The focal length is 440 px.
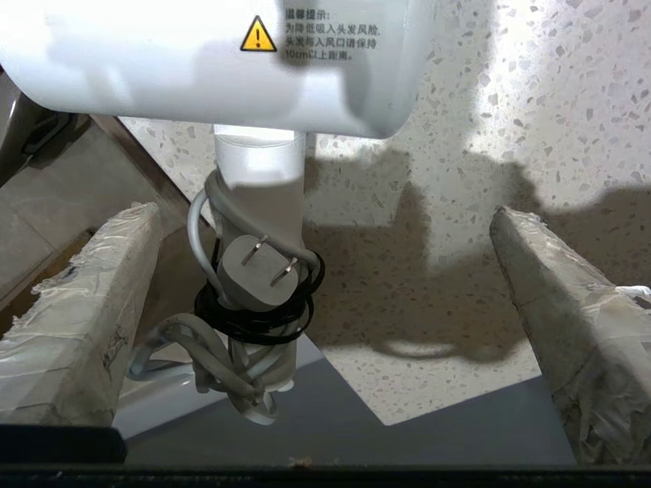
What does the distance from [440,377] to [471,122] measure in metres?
0.154

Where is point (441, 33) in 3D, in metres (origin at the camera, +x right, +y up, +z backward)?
(0.045, 0.082, -0.174)

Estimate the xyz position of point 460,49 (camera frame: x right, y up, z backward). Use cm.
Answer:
(5.3, 7.7, -17.6)

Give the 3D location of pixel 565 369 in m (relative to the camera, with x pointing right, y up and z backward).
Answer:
(0.048, -0.025, -0.090)

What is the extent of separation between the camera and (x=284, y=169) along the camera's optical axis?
160 millimetres

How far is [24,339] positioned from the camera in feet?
0.237

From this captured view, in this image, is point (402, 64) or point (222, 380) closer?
point (402, 64)

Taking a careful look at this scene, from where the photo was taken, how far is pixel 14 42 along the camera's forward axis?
0.115 m

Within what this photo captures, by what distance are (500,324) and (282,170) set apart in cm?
15.7

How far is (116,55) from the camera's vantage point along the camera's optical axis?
0.117m

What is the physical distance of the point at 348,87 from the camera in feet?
0.397

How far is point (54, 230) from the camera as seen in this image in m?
1.324

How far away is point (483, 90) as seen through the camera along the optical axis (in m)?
0.183

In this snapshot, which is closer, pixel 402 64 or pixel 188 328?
pixel 402 64

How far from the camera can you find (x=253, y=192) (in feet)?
0.534

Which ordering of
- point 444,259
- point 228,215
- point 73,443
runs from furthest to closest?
point 444,259 > point 228,215 > point 73,443

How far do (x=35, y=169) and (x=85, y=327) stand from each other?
1.427 metres

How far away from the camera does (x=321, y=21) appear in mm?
109

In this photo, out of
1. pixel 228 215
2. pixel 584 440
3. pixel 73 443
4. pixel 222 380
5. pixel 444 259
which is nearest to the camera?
pixel 73 443

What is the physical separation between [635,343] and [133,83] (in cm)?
13.6

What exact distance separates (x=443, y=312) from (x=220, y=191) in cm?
14.2

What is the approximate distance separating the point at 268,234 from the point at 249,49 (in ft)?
0.232

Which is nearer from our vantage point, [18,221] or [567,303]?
[567,303]
